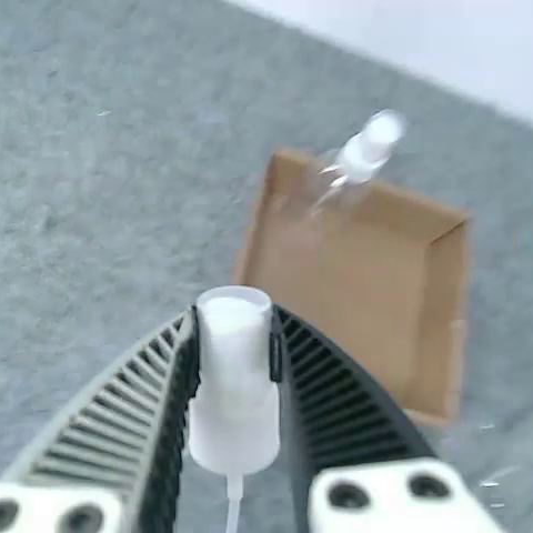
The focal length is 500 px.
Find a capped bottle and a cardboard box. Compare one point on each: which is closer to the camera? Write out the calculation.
Capped bottle: pixel (358, 161), depth ≈ 28.4 cm
Cardboard box: pixel (442, 322), depth ≈ 34.7 cm
Depths: 28.4 < 34.7
Closer: capped bottle
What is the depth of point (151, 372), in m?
0.107
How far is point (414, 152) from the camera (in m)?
0.377
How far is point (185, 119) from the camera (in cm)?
33.7
